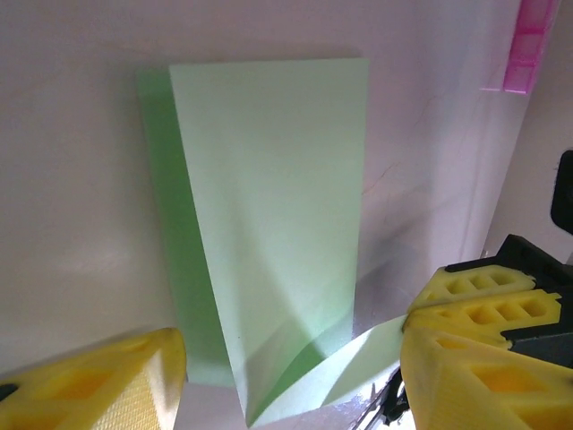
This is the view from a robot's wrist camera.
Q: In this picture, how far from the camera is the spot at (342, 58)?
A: It's 0.132 m away.
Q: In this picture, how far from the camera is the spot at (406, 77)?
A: It's 0.178 m away.
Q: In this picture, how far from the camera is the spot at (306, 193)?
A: It's 0.141 m away.
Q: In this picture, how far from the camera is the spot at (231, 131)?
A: It's 0.102 m away.
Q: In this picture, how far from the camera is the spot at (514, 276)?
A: It's 0.171 m away.
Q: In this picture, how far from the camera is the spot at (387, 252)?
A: It's 0.233 m away.
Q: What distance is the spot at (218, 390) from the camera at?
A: The spot at (218, 390) sits about 0.135 m away.
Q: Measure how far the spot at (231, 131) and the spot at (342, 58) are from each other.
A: About 0.059 m apart.
